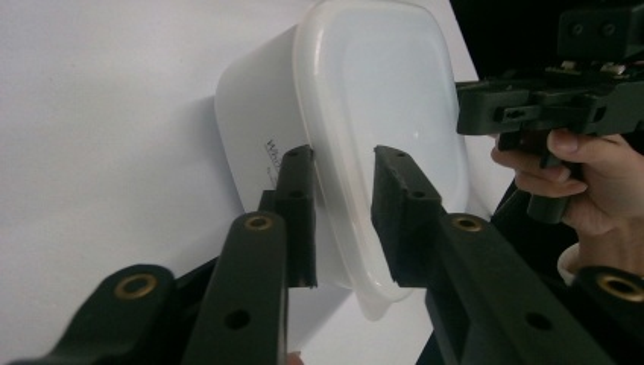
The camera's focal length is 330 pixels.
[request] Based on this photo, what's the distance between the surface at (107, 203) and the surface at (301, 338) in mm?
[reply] Close to 107 mm.
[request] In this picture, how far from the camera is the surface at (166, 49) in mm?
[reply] It's 148 mm away.
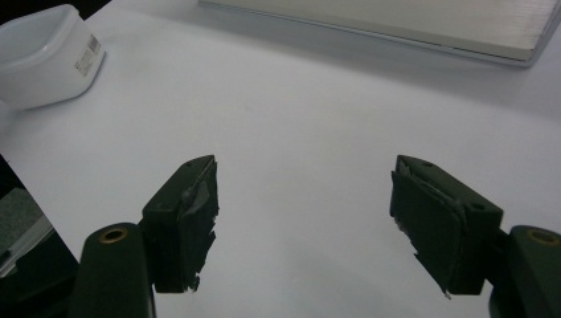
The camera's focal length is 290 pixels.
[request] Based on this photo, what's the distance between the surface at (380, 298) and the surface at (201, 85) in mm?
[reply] Close to 254 mm.
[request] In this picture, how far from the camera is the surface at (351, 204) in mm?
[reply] It's 195 mm away.
